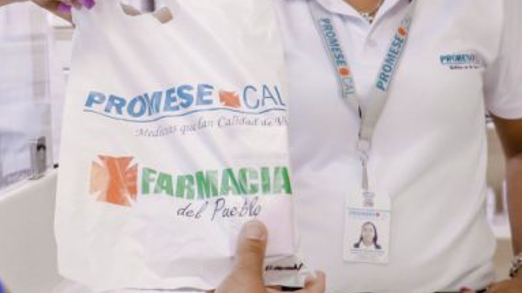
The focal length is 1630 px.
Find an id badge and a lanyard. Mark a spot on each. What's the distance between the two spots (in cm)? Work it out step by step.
Id badge: pixel (367, 228), depth ~ 185.7 cm
Lanyard: pixel (380, 76), depth ~ 189.2 cm
Difference in the image plane ~ 17.3 cm
Depth difference = 189.2 - 185.7 = 3.5 cm
Distance = sqrt(difference in the image plane**2 + depth difference**2) = sqrt(17.3**2 + 3.5**2) = 17.7 cm
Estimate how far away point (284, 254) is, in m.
1.418
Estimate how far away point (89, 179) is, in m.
1.481
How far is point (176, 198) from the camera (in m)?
1.453
